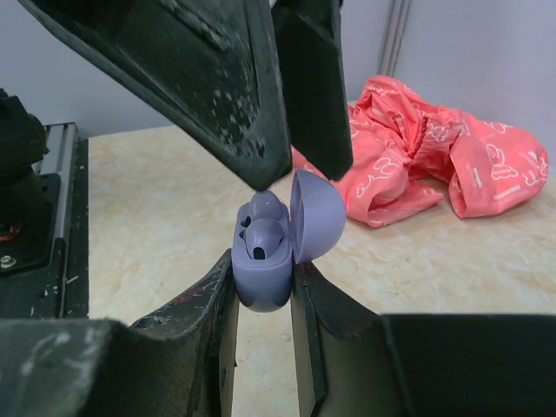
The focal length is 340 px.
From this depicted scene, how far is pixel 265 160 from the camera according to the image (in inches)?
3.27

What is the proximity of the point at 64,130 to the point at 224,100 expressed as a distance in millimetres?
708

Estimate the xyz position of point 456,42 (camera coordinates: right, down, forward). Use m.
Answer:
(0.367, -0.347, 0.691)

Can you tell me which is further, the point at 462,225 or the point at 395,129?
the point at 395,129

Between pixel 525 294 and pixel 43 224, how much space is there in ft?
1.815

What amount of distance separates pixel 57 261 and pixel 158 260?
0.110m

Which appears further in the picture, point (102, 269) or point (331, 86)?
point (102, 269)

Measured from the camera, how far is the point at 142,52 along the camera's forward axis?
89 millimetres

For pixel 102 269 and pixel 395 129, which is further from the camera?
pixel 395 129

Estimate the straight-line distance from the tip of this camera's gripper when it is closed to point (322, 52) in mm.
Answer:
93

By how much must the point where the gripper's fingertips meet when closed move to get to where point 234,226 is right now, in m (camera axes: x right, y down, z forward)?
(-0.052, -0.001, 0.284)

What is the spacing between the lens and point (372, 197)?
0.407 m

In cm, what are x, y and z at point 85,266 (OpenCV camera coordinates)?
(-21.4, 6.1, 37.5)

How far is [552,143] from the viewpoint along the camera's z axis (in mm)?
566

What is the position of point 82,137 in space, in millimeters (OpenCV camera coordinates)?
(-397, -150, 688)

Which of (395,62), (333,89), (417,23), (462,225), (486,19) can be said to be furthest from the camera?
(395,62)

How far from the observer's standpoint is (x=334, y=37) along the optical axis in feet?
0.482

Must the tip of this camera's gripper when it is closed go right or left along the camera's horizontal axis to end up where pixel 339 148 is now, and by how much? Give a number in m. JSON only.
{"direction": "right", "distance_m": 0.031}

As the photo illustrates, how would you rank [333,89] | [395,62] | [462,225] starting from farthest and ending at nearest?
[395,62], [462,225], [333,89]

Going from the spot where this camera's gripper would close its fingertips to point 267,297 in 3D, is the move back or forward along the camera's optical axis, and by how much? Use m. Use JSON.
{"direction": "back", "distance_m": 0.039}

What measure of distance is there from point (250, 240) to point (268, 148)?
3.9cm

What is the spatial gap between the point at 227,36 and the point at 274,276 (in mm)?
69

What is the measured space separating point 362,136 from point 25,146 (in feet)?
1.325

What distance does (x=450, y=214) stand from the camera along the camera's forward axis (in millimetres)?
466

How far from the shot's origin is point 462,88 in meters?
0.702

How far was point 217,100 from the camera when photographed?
0.084 m

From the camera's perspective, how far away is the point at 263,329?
315 millimetres
